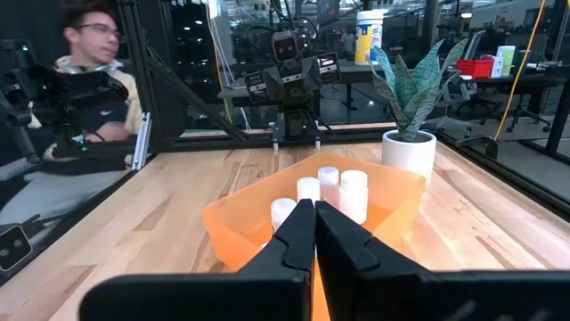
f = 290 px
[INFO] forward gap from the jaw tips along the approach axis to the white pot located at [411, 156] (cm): 38.4
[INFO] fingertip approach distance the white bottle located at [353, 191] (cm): 25.3
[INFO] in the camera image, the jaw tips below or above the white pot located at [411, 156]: below
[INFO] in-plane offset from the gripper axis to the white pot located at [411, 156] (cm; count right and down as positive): 20.2, 11.6
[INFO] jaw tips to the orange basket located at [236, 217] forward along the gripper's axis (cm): 23.6
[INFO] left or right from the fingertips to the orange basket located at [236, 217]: left
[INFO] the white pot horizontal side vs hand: right
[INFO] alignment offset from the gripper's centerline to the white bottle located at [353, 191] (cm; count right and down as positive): 7.3, 11.9
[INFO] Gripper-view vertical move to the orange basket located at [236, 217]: down
